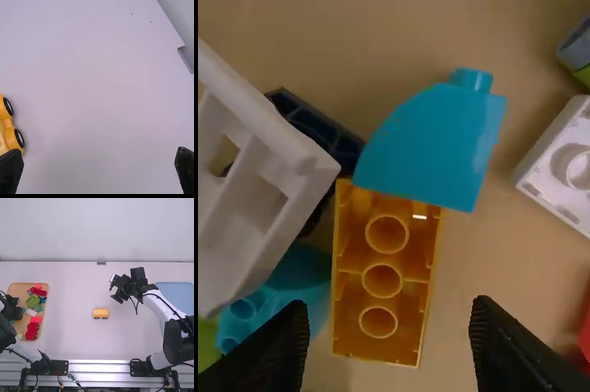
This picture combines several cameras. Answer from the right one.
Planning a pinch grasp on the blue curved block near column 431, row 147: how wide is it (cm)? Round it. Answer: The blue curved block near column 431, row 147 is roughly 3 centimetres across.
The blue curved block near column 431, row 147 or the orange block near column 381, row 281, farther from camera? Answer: Of the blue curved block near column 431, row 147 and the orange block near column 381, row 281, the one with the larger depth is the orange block.
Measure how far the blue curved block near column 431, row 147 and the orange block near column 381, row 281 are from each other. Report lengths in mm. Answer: The Euclidean distance from the blue curved block near column 431, row 147 to the orange block near column 381, row 281 measures 50 millimetres.
